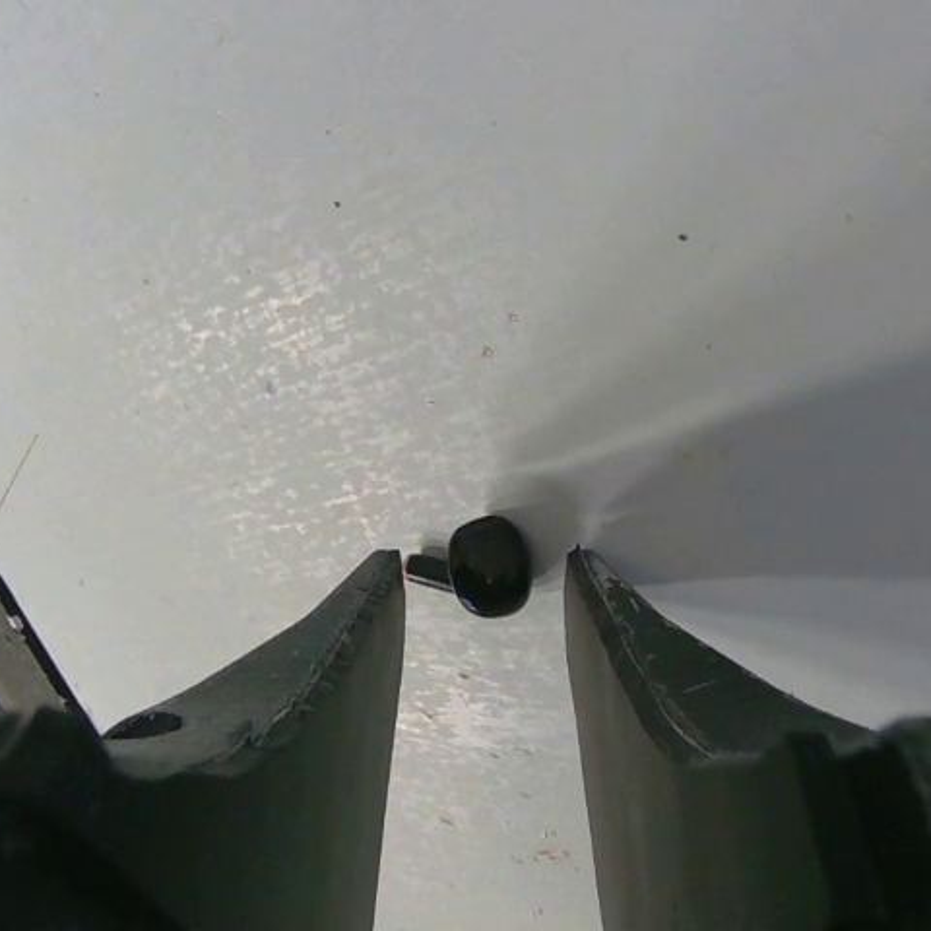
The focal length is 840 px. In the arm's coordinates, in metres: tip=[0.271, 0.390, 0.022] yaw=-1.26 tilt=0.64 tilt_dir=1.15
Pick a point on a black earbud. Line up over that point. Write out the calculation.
Black earbud: pixel (483, 571)
Where the gripper would land: (496, 553)
Error right in the image ≈ -0.002 m
Error up in the image ≈ -0.004 m
Image right, in the arm's axes = (cos(yaw), sin(yaw)) = (cos(-1.26), sin(-1.26)) = (0.306, -0.952)
Image up, in the arm's axes = (-sin(yaw), cos(yaw)) = (0.952, 0.306)
Move = error right * image right + error up * image up = -0.002 * (0.306, -0.952) + (-0.004) * (0.952, 0.306) = (-0.004, 0.001) m
New position = tip + move = (0.271, 0.390) + (-0.004, 0.001) = (0.267, 0.391) m
Distance to move = sqrt((-0.004)^2 + 0.001^2) = 0.004 m
Lined up before the move (within 0.02 m)? 0.004 < 0.02, so yes
